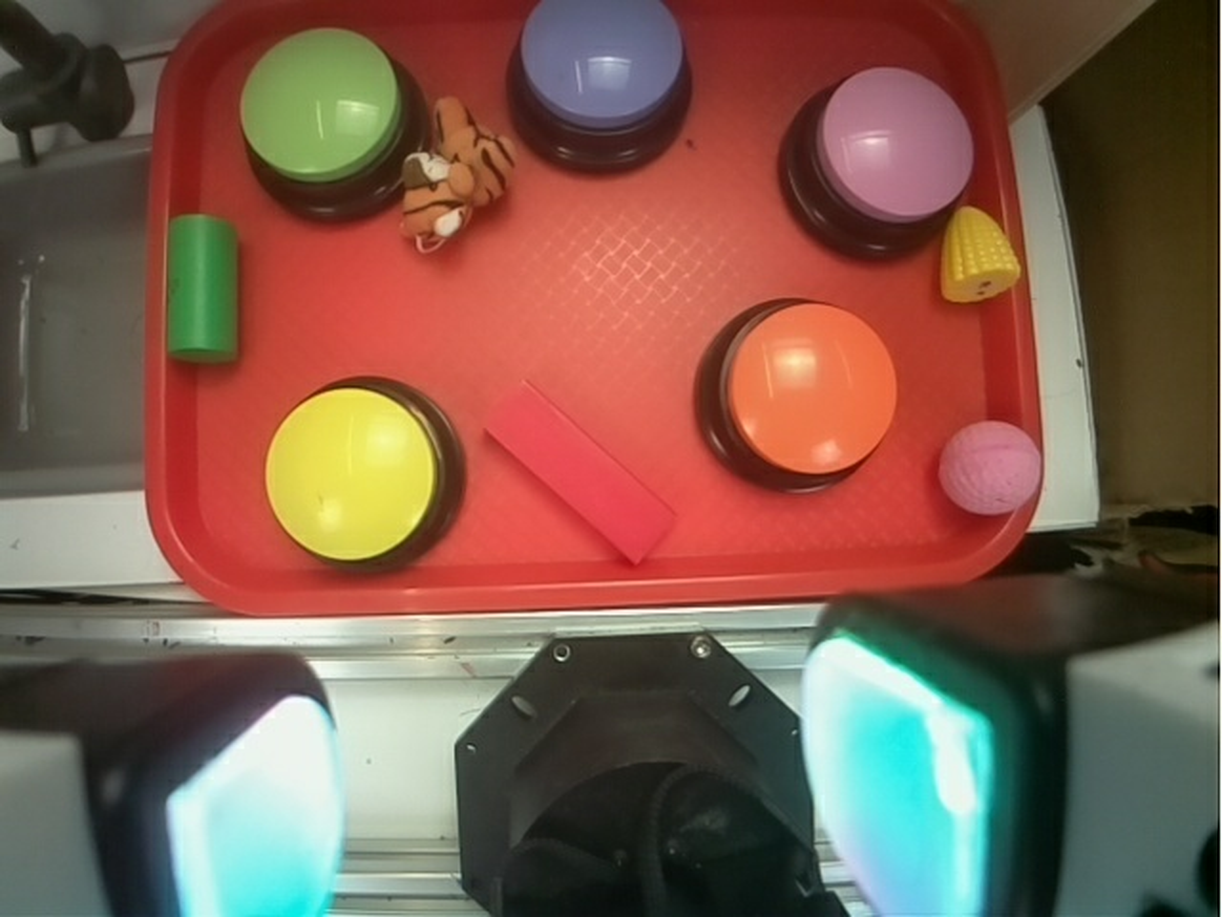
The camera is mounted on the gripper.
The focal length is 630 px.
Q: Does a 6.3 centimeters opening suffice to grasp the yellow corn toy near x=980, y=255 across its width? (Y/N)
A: Y.
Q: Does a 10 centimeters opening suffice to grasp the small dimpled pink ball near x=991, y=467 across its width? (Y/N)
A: Y.
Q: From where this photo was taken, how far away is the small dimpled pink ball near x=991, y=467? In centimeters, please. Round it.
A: Its depth is about 26 centimeters.
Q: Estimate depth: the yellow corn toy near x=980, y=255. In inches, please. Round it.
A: 11 inches, roughly.
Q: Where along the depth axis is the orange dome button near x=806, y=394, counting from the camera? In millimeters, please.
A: About 261 millimeters.
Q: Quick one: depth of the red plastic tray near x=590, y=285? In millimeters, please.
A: I'd say 297 millimeters.
